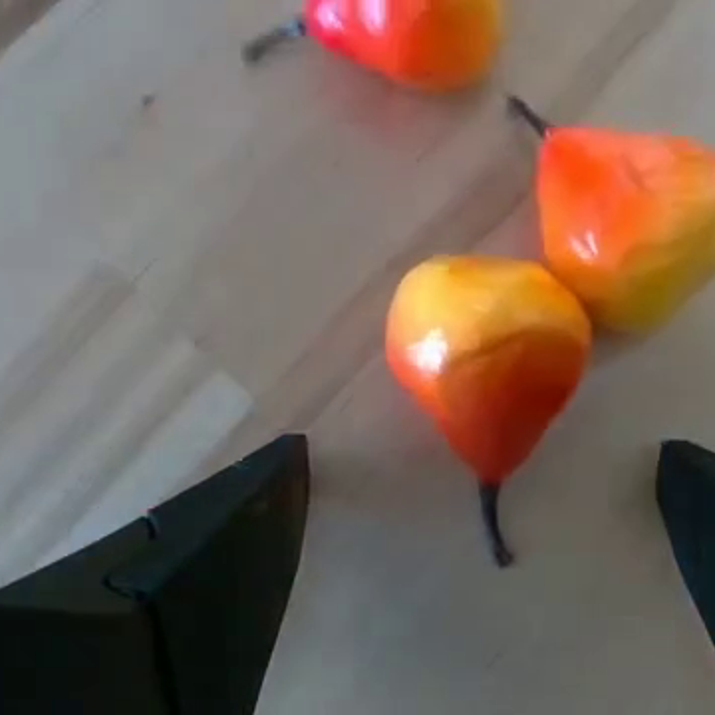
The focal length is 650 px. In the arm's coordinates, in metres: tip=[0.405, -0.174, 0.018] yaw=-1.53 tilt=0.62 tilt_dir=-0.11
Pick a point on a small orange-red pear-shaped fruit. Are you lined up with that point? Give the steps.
Small orange-red pear-shaped fruit: at (489, 328)
Going straight down, the gripper lands at: (480, 474)
Gap right in the image ~ -0.003 m
Gap up in the image ~ 0.017 m
Image right, in the arm's axes = (cos(yaw), sin(yaw)) = (cos(-1.53), sin(-1.53)) = (0.041, -0.999)
Image up, in the arm's axes = (-sin(yaw), cos(yaw)) = (0.999, 0.041)
Move = gap right * image right + gap up * image up = -0.003 * (0.041, -0.999) + 0.017 * (0.999, 0.041) = (0.017, 0.004) m
Target = tip + move = (0.405, -0.174) + (0.017, 0.004) = (0.422, -0.170) m
Length of the move = sqrt(0.017**2 + 0.004**2) = 0.017 m
Lined up (within 0.02 m)? 0.017 < 0.02, so yes
